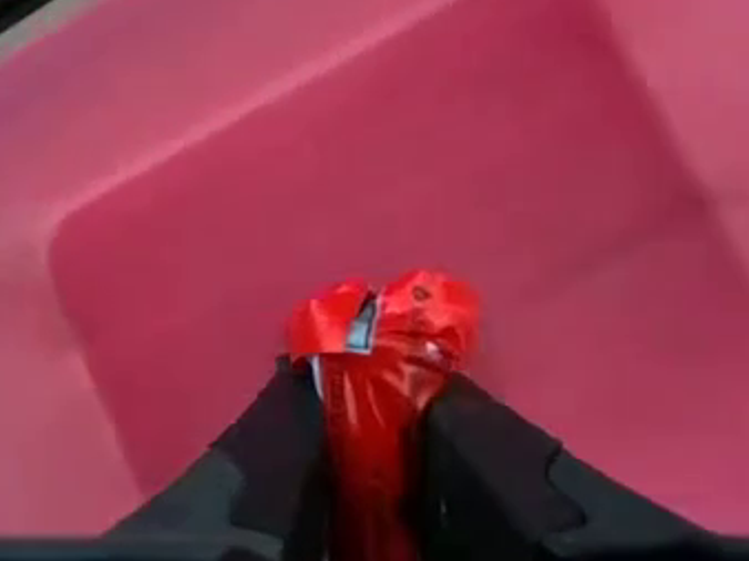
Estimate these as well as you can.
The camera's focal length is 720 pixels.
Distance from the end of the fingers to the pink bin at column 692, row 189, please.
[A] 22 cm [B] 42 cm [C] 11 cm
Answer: C
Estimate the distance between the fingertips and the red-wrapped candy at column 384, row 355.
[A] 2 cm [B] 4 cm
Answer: A
